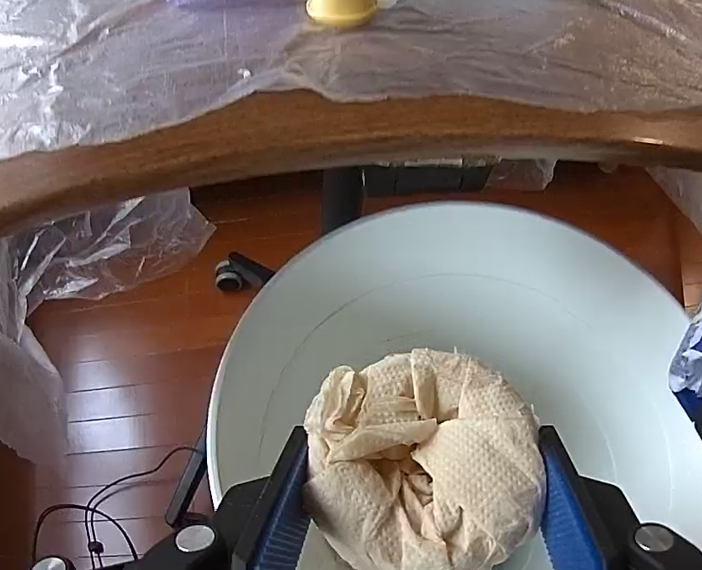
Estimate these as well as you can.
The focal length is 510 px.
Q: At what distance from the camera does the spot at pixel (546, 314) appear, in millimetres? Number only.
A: 323
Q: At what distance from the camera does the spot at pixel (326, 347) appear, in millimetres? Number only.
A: 314
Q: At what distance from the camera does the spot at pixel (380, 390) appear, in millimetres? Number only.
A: 111
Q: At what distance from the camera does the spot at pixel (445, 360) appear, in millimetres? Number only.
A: 117
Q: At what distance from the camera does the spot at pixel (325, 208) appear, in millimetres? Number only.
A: 766
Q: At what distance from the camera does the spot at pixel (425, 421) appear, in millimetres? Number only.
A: 104
